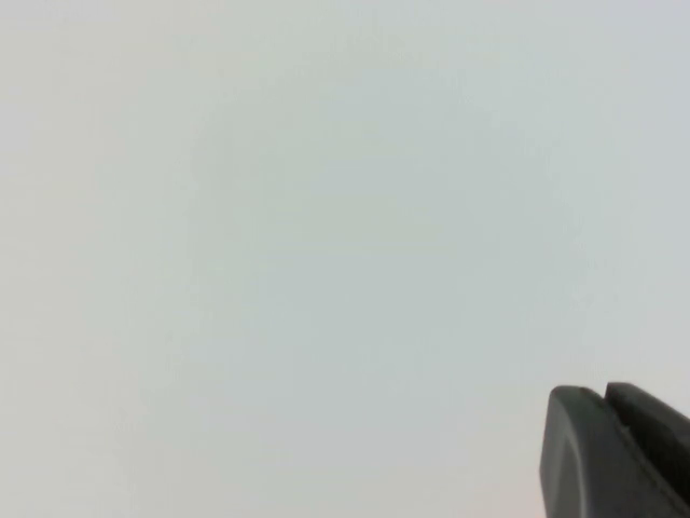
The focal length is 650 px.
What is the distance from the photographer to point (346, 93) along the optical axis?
33.9cm

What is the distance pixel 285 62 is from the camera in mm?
338

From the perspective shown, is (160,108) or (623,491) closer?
(623,491)

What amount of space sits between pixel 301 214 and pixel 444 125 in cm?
8.9

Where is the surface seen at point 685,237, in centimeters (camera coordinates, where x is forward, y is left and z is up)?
(34.2, -17.9, 1.5)

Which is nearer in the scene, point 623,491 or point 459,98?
point 623,491

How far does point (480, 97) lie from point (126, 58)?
186 mm

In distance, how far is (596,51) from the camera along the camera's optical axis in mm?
329

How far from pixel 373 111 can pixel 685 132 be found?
15.9cm

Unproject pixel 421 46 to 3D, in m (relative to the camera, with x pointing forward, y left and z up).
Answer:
(0.334, -0.041, 0.112)

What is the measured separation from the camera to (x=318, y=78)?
1.113 ft

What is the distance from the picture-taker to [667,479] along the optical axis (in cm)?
8.8

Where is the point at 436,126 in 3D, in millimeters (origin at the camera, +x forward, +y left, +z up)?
(340, -49, 73)

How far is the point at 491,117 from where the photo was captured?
1.107 feet

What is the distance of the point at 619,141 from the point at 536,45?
6.5 centimetres

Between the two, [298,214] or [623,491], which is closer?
[623,491]

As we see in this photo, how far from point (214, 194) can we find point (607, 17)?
22.0 centimetres

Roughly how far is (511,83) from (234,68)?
143 millimetres

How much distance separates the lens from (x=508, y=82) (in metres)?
0.334

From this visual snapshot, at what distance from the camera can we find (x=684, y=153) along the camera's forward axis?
0.335m

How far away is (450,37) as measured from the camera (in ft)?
1.090
